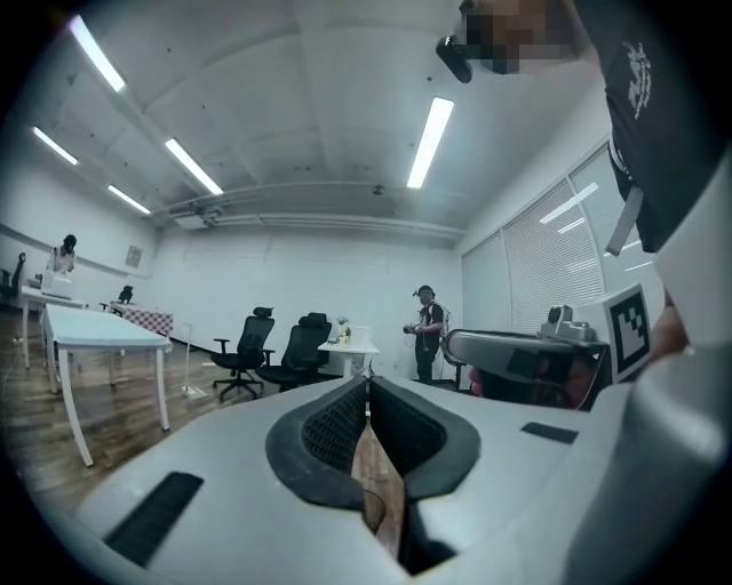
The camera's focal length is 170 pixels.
The surface at <367, 248> is at a depth of 323 cm.
Between the surface at <357, 176> and the surface at <486, 216>, the lens is nearest to the surface at <486, 216>.
In this image, the depth of the surface at <450, 170> is roughly 236 cm.
Comparing how far the surface at <334, 201> and the surface at <415, 143> are from the camera, the nearer is the surface at <415, 143>.
From where the picture was taken, the surface at <296, 341> is about 203 cm away.
